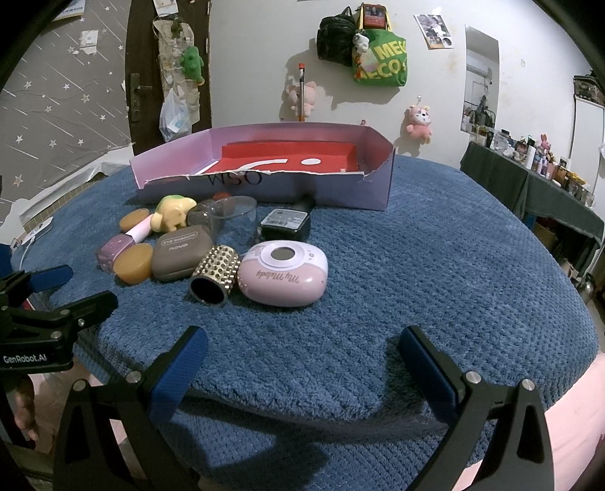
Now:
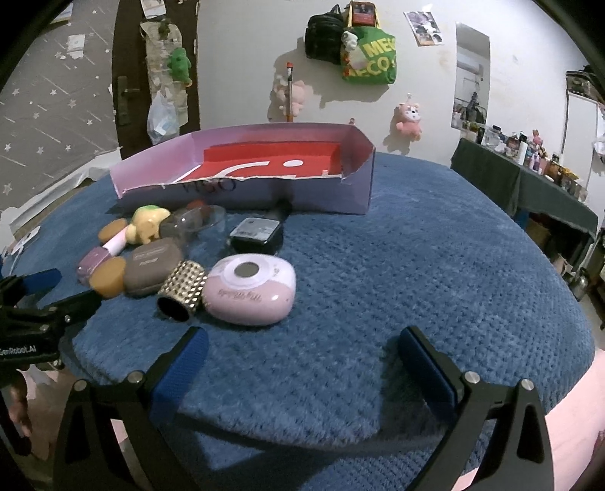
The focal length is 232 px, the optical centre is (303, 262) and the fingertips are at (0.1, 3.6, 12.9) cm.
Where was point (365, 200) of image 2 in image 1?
[384, 197]
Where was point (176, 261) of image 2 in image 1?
[206, 247]
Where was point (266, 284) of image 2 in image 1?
[303, 266]
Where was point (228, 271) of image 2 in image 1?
[264, 254]
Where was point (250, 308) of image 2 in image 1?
[288, 288]
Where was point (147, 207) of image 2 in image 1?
[173, 197]
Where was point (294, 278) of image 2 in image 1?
[326, 263]
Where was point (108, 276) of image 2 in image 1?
[134, 261]
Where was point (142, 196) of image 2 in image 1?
[165, 187]
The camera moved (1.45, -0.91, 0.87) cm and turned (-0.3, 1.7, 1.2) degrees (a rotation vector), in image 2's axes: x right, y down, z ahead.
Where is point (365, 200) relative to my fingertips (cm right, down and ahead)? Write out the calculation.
Same point in image 1: (384, 197)
Lens distortion: too large to triangulate
Estimated depth ≈ 20.9 cm
Right of the camera ≈ 5.9 cm
Down from the camera ≈ -5.8 cm
Offset = (right, down, depth) − fingertips = (5.9, -5.8, 20.9) − (0.1, 3.6, 12.9) = (5.8, -9.4, 8.0) cm
Between the fingers? no
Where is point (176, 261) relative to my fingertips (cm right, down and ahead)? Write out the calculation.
Same point in image 1: (206, 247)
Lens distortion: too large to triangulate
Estimated depth ≈ 14.2 cm
Right of the camera ≈ -8.7 cm
Down from the camera ≈ -0.1 cm
Offset = (right, down, depth) − fingertips = (-8.7, -0.1, 14.2) − (0.1, 3.6, 12.9) = (-8.8, -3.7, 1.3) cm
Between the fingers? no
